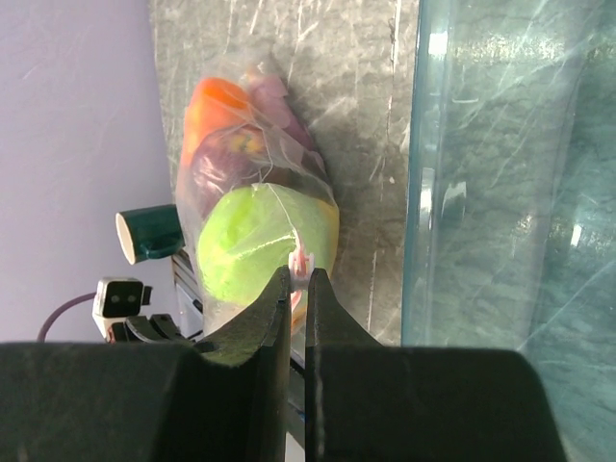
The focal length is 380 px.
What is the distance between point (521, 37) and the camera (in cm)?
19.9

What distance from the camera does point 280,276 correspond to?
13.1 centimetres

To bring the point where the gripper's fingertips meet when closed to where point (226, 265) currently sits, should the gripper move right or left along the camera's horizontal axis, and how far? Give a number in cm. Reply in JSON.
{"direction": "left", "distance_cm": 4.2}

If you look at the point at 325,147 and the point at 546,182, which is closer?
the point at 546,182

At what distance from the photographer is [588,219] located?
0.637 ft

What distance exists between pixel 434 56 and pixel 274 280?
19.2 cm

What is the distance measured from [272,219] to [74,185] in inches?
22.72

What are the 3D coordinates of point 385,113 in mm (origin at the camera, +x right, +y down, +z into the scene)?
(52, -86, 280)

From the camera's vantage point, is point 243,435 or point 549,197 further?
point 549,197

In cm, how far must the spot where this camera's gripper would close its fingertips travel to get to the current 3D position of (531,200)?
14.8

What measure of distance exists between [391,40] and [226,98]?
138 mm

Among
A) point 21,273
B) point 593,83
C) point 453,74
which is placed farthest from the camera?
point 21,273

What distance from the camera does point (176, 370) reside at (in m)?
0.035

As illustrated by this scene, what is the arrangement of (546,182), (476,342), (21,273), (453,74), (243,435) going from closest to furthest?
(243,435) → (546,182) → (453,74) → (476,342) → (21,273)

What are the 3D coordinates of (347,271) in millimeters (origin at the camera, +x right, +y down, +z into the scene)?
(31, 41, 357)

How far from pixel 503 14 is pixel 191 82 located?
0.435 m

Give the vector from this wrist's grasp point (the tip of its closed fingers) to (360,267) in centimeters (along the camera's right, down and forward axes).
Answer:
(4.6, 1.6, 19.3)

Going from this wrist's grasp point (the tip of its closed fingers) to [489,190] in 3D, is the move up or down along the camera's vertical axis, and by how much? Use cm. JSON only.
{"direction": "up", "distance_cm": 4.2}

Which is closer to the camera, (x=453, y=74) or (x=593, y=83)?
(x=593, y=83)

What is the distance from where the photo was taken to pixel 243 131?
276 mm

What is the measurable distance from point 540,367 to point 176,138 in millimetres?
585

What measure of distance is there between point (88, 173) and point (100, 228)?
10.1cm

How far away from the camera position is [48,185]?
1.990 ft

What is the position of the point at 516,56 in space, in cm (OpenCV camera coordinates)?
(10.9, -9.3, 20.2)

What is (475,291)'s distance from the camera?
256mm

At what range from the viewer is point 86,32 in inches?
22.67

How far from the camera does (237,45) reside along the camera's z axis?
414 millimetres
